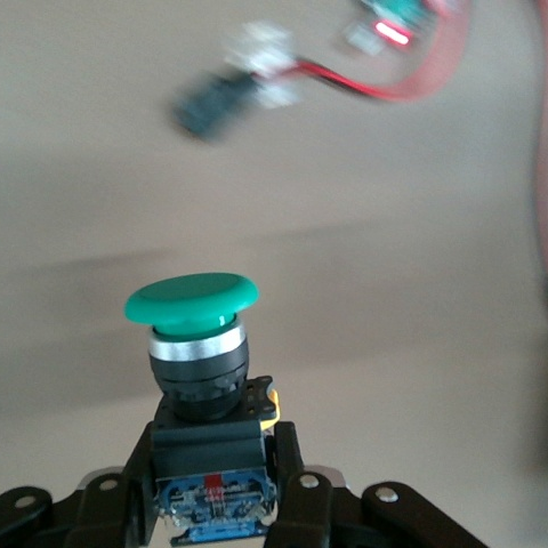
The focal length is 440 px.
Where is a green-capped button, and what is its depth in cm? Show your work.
Position in the image: (191, 305)
Endpoints: (127, 317), (257, 295)
Size in pixels = √((257 − 127)² + (317 − 295)²) = 132 px
Physical size ≈ 3.8 cm
Depth = focal length × physical size / size in pixels = 440 × 3.8 / 132 = 12.7 cm
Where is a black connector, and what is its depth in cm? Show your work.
Position in the image: (203, 109)
Endpoints: (184, 128), (245, 72)
Size in pixels = √((245 − 184)² + (128 − 72)²) = 83 px
Physical size ≈ 3.6 cm
Depth = focal length × physical size / size in pixels = 440 × 3.6 / 83 = 19.1 cm
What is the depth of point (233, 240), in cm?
22.0
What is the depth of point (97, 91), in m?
0.189
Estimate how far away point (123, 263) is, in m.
0.215
